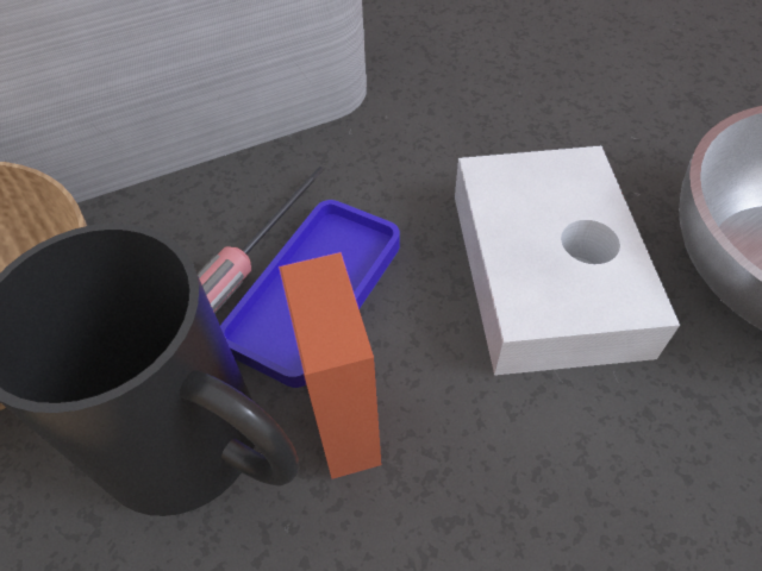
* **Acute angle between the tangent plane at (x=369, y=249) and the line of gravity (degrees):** 90
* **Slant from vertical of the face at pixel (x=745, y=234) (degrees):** 90
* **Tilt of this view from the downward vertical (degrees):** 36
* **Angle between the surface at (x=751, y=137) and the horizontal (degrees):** 80
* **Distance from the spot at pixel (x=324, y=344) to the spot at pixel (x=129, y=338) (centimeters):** 12
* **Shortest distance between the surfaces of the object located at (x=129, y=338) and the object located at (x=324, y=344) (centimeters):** 1
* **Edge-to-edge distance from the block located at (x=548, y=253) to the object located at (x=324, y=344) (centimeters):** 6
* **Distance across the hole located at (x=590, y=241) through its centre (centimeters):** 3
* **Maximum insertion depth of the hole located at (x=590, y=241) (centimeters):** 3
